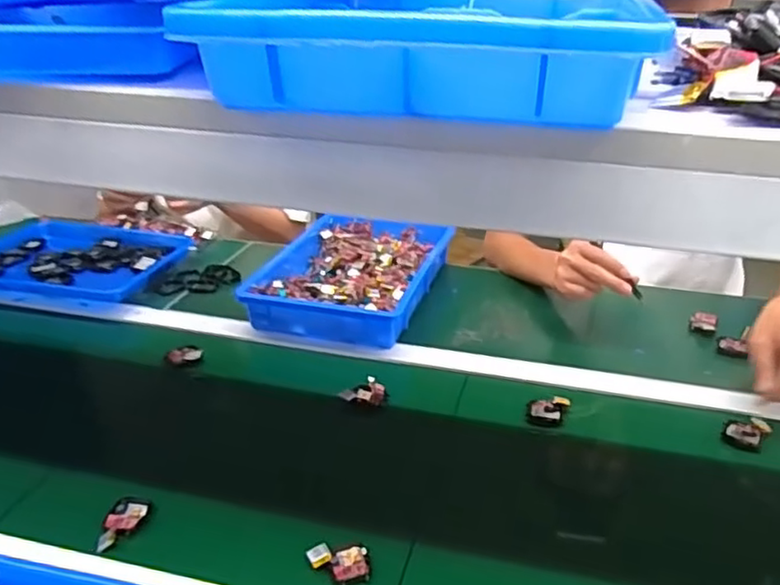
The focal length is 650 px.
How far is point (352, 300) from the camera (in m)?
1.035
